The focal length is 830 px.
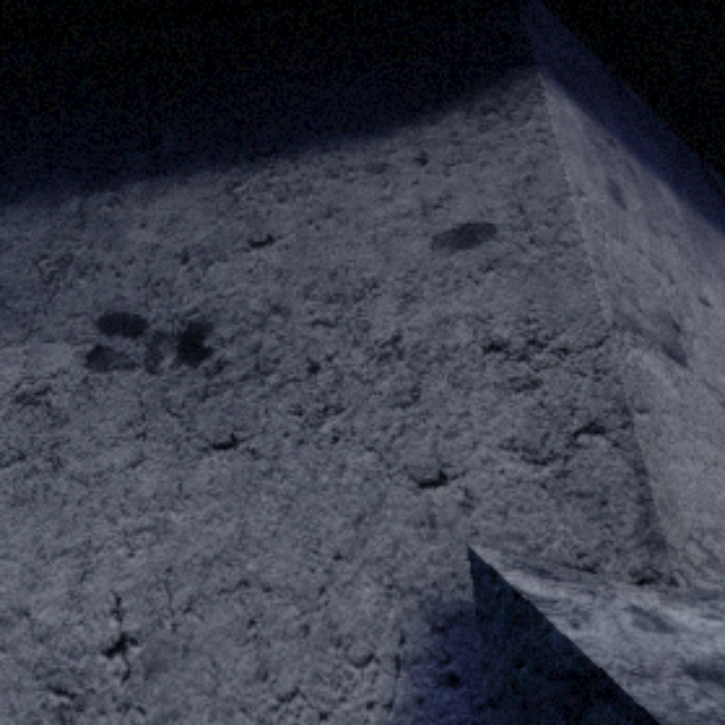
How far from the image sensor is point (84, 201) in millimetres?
2845

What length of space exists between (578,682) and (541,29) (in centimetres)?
239

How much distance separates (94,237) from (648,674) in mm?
2085

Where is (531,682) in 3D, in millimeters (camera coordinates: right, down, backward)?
(341, 671, -1791)

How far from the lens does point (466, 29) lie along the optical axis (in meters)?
3.11

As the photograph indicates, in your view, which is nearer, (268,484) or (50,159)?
(268,484)

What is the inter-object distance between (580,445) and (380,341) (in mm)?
609

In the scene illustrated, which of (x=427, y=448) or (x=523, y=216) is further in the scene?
(x=523, y=216)

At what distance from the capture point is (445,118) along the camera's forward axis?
289 centimetres

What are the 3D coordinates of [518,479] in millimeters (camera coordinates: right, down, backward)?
(380, 300, -2201)

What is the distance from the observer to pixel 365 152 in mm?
2846

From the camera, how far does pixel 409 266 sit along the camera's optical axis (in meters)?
2.58

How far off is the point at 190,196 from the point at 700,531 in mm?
1833

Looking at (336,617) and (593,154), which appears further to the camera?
(593,154)

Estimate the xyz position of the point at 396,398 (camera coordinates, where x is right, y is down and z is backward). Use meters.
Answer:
(0.08, 0.10, -2.35)

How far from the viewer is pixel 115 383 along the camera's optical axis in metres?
2.44

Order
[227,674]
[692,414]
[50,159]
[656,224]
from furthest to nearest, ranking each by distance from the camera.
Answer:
[656,224] → [50,159] → [692,414] → [227,674]

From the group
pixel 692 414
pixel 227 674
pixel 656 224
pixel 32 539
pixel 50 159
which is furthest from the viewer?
pixel 656 224

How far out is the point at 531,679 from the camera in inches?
70.6

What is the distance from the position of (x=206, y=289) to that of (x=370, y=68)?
1057 mm

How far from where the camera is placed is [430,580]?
207cm

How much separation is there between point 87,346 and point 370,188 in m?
1.04

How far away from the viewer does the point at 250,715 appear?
192 cm
